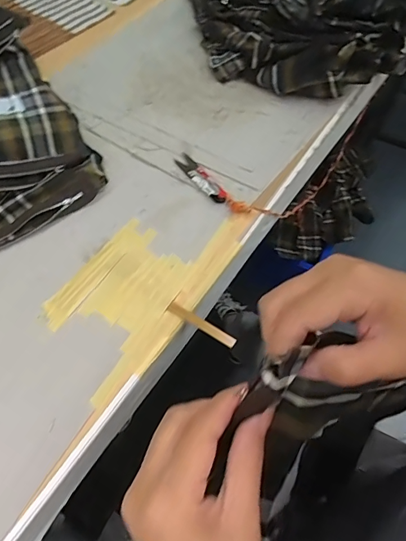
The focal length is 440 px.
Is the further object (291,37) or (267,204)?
(291,37)

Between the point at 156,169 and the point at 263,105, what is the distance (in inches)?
7.90

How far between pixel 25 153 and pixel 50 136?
0.037 metres

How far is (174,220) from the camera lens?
53.3 cm

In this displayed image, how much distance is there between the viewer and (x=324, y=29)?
0.618 meters

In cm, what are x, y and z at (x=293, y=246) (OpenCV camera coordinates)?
(21.3, -6.0, 104.6)

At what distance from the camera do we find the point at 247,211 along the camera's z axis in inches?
20.96

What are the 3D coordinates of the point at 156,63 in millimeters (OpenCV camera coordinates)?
(-80, -356, 708)

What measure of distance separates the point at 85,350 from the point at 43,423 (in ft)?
0.243

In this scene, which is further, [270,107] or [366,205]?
[366,205]

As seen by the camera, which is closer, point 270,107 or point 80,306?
point 80,306

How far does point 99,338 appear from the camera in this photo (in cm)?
45.1

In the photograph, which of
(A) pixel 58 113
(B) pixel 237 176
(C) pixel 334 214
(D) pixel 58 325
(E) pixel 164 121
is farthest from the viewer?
(C) pixel 334 214

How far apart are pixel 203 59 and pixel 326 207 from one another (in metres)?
0.552

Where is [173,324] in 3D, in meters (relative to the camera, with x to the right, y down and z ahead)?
(-0.031, 0.055, 0.466)

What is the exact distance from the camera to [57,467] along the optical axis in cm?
40.5

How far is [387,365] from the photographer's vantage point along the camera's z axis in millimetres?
244

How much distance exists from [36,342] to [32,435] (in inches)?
3.41

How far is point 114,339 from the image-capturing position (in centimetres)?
45.1

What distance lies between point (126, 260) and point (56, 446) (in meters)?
0.193

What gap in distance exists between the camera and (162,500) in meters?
0.223

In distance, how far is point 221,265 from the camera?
50.6cm

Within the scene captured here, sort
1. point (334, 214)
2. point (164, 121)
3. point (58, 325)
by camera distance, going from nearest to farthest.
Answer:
point (58, 325) → point (164, 121) → point (334, 214)
